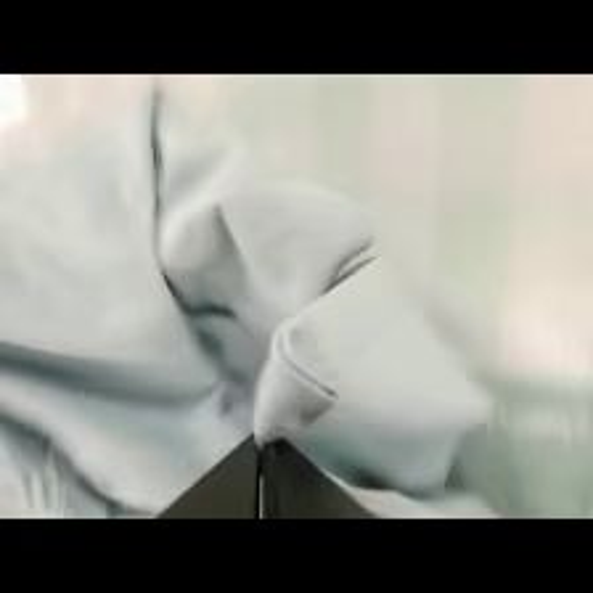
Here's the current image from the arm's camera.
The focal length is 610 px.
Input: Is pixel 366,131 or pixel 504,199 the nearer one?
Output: pixel 504,199
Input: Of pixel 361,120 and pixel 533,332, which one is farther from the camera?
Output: pixel 361,120
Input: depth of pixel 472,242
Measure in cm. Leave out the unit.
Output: 27.6
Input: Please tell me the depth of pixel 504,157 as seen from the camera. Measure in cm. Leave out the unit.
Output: 26.8
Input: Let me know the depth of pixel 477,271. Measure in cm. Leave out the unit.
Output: 27.4
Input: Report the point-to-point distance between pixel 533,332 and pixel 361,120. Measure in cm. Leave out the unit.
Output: 13.7
